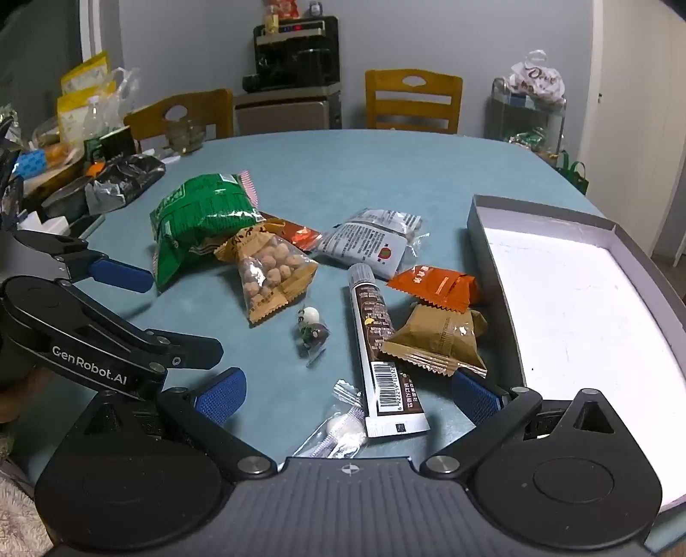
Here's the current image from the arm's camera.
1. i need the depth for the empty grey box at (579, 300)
The depth is 225 millimetres.
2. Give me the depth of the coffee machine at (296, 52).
It's about 1113 millimetres away.
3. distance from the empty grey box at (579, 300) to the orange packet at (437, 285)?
That's roughly 144 millimetres.
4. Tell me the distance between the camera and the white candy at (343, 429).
About 155 millimetres.
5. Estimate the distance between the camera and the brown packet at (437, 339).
Roughly 172 millimetres.
